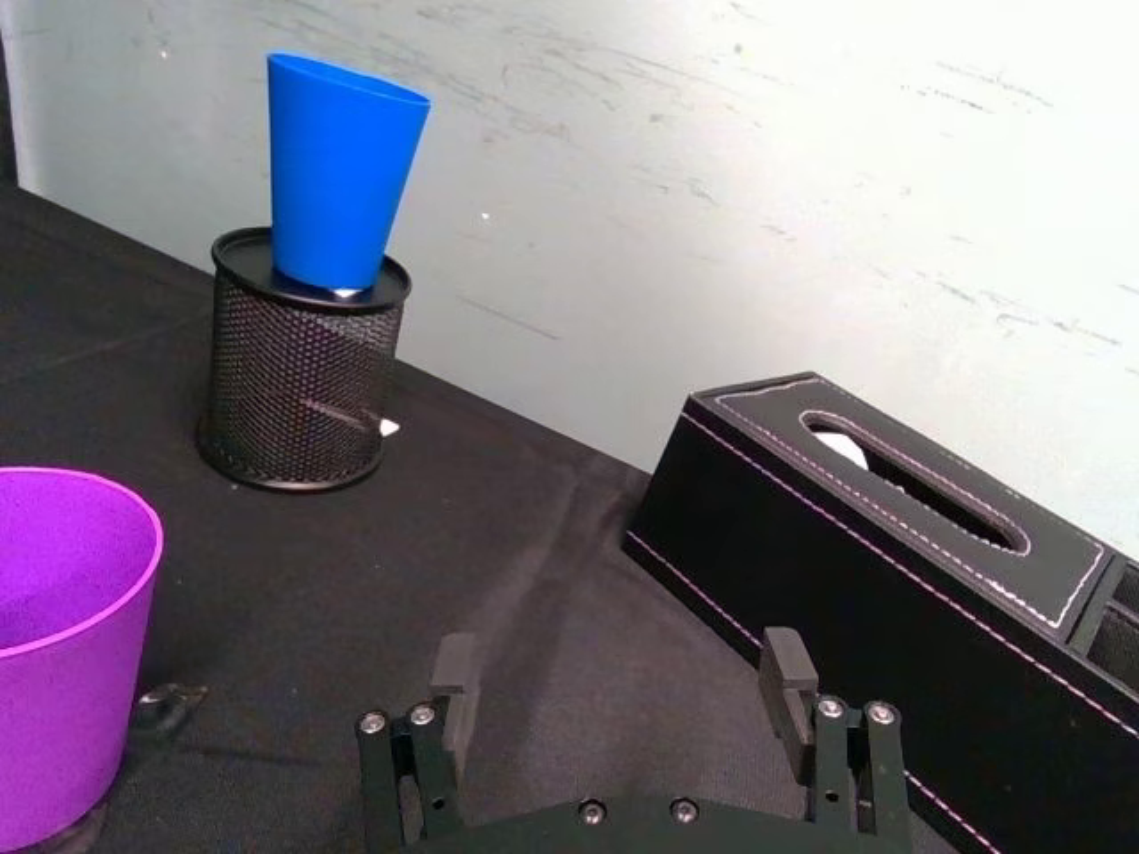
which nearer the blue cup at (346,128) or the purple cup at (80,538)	The purple cup
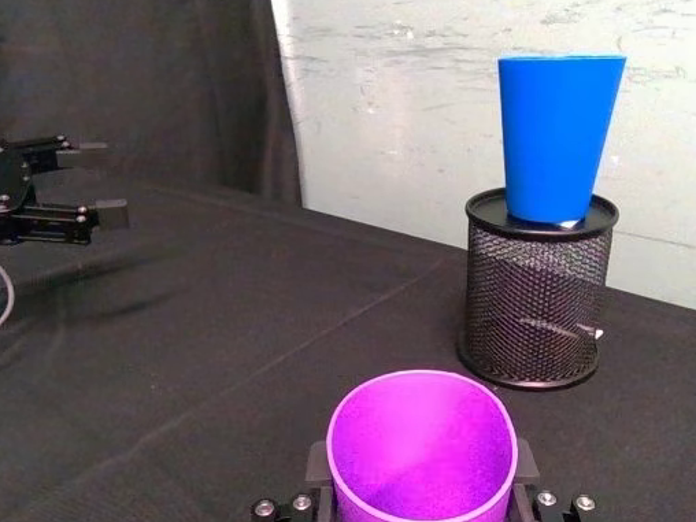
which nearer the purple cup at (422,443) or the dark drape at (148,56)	The purple cup
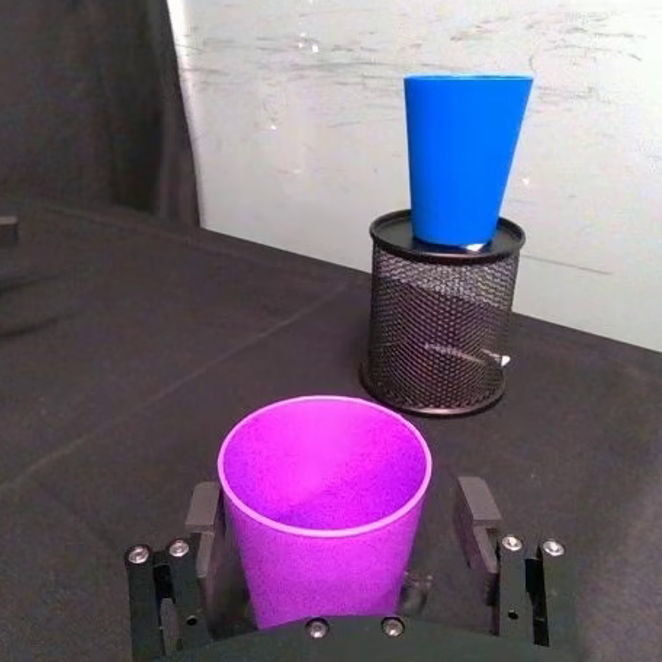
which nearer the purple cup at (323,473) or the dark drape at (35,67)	The purple cup
